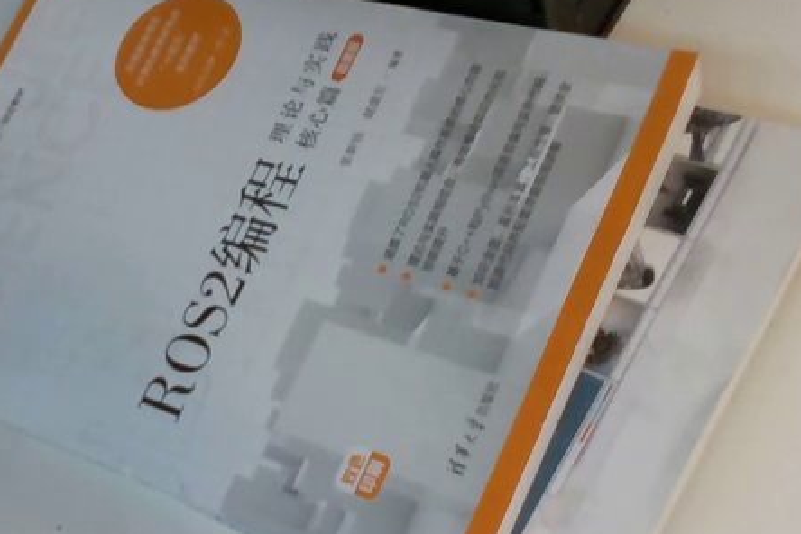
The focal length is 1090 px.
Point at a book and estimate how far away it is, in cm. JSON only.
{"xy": [273, 249], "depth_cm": 36.5}
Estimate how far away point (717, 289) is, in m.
0.328
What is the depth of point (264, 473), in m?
0.339
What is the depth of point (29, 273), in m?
0.396
